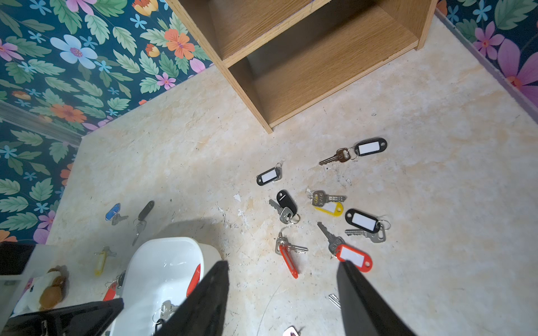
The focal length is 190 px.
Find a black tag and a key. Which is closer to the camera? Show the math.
Black tag: pixel (363, 221), depth ≈ 27.2 cm
Key: pixel (342, 155), depth ≈ 32.0 cm
Compare the depths: 27.2 < 32.0
Answer: black tag
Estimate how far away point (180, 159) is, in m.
0.469
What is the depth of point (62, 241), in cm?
53.2
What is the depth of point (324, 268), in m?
0.271
